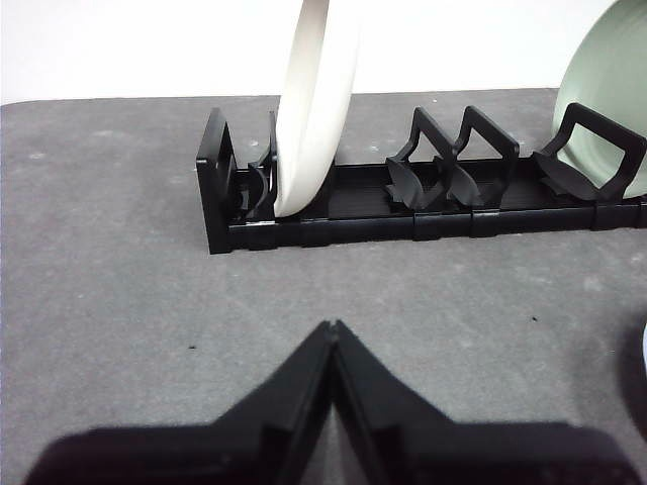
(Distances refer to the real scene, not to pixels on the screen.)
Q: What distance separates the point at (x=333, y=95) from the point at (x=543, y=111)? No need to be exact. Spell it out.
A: Four hundred ninety millimetres.
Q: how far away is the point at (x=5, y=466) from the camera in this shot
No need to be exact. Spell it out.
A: Two hundred fourteen millimetres.
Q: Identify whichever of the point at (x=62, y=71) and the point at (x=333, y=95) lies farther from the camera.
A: The point at (x=62, y=71).
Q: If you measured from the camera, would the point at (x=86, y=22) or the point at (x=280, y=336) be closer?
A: The point at (x=280, y=336).
